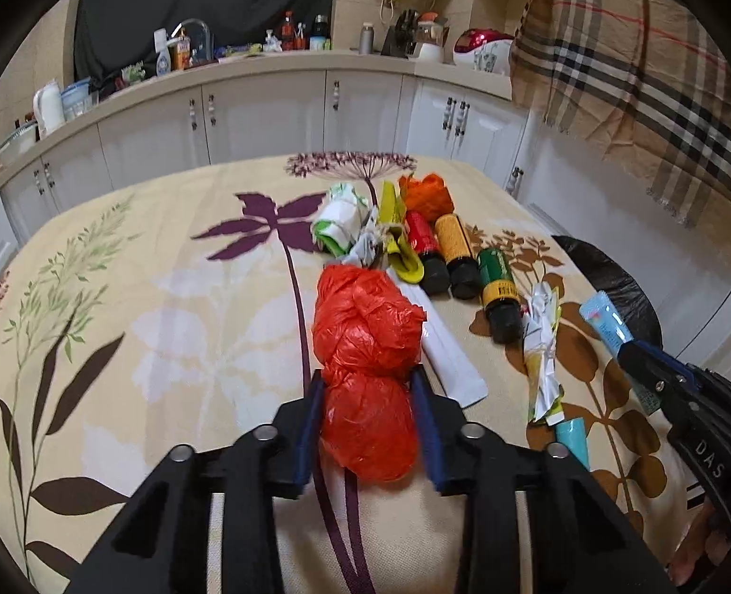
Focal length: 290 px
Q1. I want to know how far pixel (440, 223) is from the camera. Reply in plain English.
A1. Pixel (440, 223) appears at a camera distance of 21.0cm.

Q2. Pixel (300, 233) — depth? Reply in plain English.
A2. The estimated depth of pixel (300, 233) from the camera is 22.0cm.

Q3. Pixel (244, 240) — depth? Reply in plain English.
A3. The distance from the camera to pixel (244, 240) is 21.0cm.

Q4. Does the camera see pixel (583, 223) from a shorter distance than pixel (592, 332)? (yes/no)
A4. no

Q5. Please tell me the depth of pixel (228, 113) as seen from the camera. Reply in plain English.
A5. Relative to the camera, pixel (228, 113) sits at a depth of 77.7cm.

